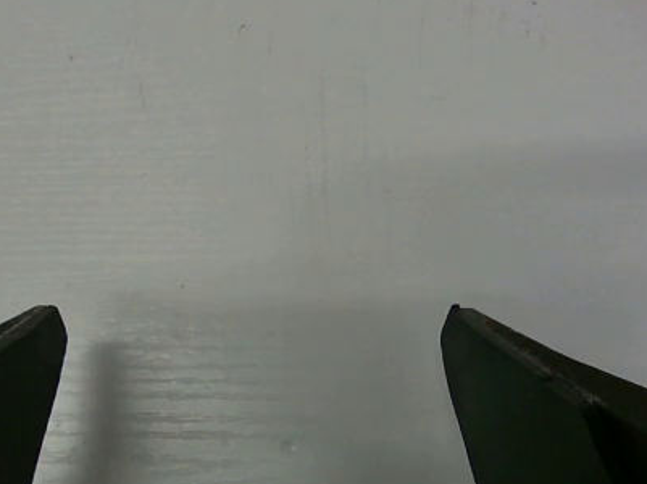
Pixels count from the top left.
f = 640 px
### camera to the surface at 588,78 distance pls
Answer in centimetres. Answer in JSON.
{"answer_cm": 21}

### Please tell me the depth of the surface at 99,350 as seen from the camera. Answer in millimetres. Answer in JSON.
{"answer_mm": 167}

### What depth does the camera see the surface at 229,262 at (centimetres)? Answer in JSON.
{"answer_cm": 18}

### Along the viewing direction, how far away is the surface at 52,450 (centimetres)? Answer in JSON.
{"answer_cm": 16}

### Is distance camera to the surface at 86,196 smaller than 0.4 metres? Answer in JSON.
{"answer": true}

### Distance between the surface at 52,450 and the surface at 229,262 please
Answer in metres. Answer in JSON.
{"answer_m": 0.07}

